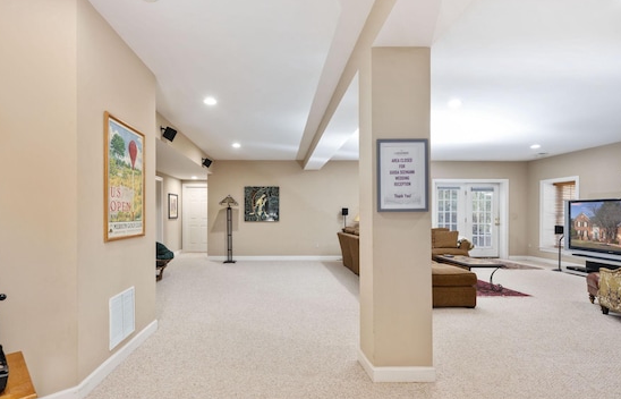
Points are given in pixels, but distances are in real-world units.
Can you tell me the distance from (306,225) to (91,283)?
6.66 metres

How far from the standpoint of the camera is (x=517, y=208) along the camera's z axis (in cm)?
895

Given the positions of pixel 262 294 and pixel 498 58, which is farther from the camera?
pixel 262 294

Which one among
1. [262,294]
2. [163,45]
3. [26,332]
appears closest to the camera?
[26,332]

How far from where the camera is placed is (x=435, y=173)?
29.4 ft

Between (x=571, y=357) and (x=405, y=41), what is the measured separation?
2.88m

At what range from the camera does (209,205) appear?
8.56m

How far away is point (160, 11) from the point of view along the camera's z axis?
235cm

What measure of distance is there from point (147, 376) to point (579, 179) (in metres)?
8.90

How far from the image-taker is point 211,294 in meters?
4.88

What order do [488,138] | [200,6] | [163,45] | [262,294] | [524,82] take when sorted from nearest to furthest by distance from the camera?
1. [200,6]
2. [163,45]
3. [524,82]
4. [262,294]
5. [488,138]

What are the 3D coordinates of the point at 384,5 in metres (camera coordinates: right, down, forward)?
(0.45, -1.19, 2.08)

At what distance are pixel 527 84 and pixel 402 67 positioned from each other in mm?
2241

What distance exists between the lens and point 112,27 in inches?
98.7

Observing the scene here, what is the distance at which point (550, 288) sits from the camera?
5.40 meters

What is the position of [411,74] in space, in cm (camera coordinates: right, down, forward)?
(72, -89, 240)

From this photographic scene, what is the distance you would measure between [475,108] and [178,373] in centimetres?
463

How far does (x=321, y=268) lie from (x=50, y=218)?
225 inches

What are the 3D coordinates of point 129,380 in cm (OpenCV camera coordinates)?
(-130, 130, 230)

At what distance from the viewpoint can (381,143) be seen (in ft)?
7.76

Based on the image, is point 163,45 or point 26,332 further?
point 163,45

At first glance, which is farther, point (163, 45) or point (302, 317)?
point (302, 317)

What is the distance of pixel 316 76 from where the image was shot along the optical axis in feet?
11.3
